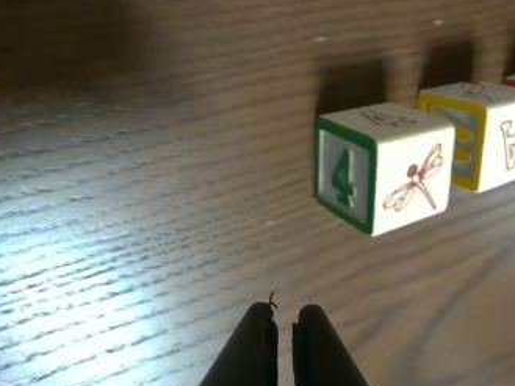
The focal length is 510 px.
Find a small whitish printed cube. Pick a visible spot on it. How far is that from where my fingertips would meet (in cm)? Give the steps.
Where the fingertips would meet: pixel (280, 331), depth ≈ 9.5 cm
Small whitish printed cube: pixel (384, 142), depth ≈ 13.6 cm
Ahead = object depth - fingertip depth = 13.6 - 9.5 = 4.1 cm
Right of the fingertips ≈ 2.7 cm
Down from the fingertips ≈ -3.6 cm
Straight-line distance = √(ahead² + right² + down²) = √(4.1² + 2.7² + (-3.6)²) = 6.1 cm
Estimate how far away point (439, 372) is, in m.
0.242
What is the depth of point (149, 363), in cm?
15.0
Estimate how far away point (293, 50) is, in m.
0.148
